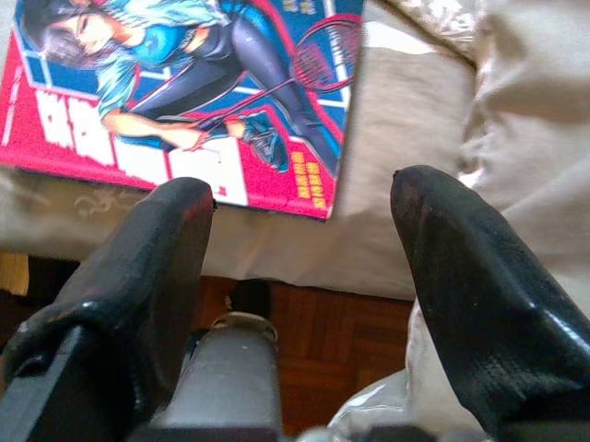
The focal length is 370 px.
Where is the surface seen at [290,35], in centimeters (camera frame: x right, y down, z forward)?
(-0.1, -11.7, 23.4)

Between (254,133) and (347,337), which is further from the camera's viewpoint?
(347,337)

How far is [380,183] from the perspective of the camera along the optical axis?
0.238m

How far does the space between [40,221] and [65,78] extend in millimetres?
98

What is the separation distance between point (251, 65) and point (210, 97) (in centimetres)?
3.3

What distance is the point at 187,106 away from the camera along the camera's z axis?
0.753ft

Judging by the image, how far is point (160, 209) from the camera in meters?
0.072

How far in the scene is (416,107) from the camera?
0.241 m

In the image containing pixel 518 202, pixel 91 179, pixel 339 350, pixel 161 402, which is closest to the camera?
pixel 161 402

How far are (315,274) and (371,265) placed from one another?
0.040 metres

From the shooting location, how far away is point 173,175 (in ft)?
0.749

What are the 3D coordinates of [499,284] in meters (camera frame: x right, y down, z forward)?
(0.034, 0.011, 0.059)

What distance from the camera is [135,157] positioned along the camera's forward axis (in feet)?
0.747

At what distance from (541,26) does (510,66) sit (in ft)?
0.067

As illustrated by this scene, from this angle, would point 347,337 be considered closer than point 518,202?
No

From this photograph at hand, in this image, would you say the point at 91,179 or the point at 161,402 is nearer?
the point at 161,402

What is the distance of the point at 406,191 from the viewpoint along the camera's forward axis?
0.094m

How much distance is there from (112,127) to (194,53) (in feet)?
0.228

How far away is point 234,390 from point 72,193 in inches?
6.55

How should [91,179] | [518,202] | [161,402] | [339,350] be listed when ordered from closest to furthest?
[161,402] → [518,202] → [91,179] → [339,350]

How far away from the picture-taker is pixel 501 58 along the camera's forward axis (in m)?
0.190

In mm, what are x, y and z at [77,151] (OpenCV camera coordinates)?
(-131, -41, 224)

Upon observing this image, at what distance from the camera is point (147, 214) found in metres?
0.070
